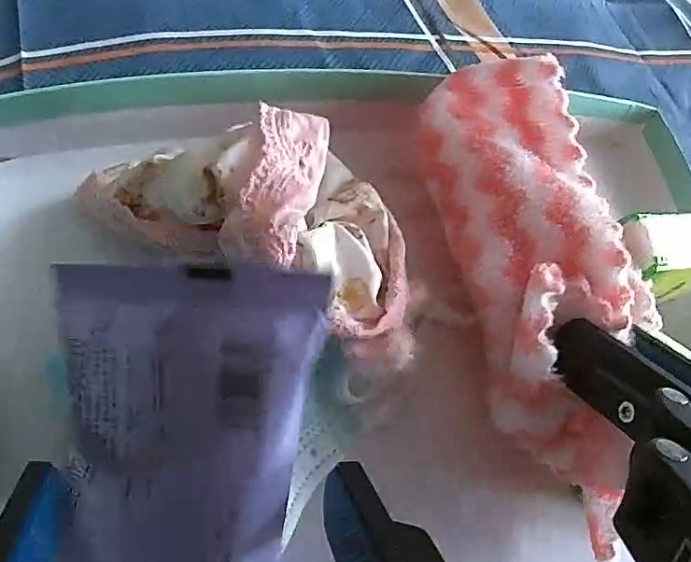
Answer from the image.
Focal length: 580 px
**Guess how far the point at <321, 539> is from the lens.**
Roughly 0.149 m.

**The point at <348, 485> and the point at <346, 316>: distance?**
Looks like 0.044 m.

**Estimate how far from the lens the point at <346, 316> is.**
0.136 m from the camera.

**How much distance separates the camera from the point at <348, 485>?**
Maybe 0.103 m.

